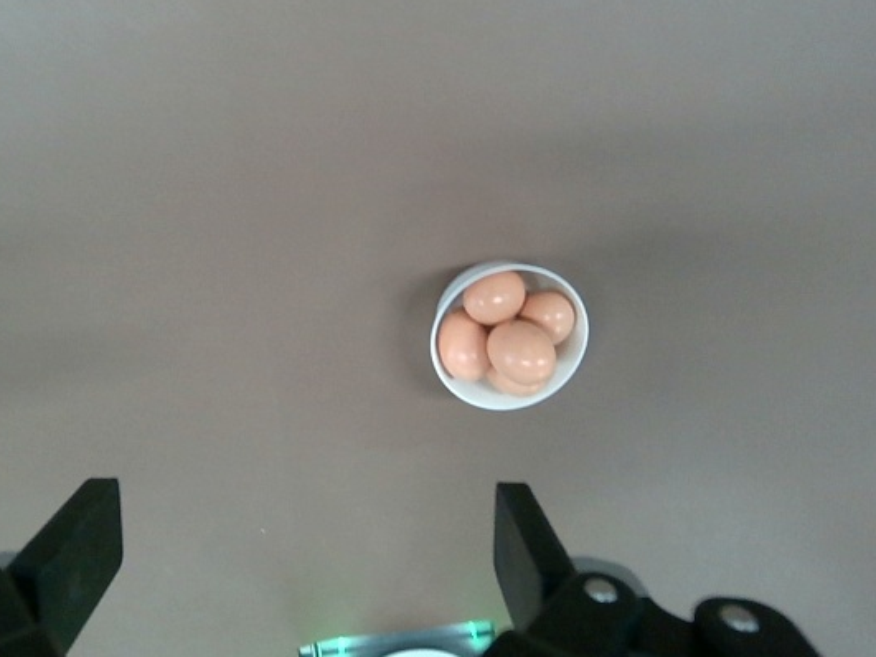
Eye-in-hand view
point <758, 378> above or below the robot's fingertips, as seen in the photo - above
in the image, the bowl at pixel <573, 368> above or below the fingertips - above
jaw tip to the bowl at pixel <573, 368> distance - 373 millimeters
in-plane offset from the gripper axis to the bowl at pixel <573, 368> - right 181 millimeters, then down 59 millimeters
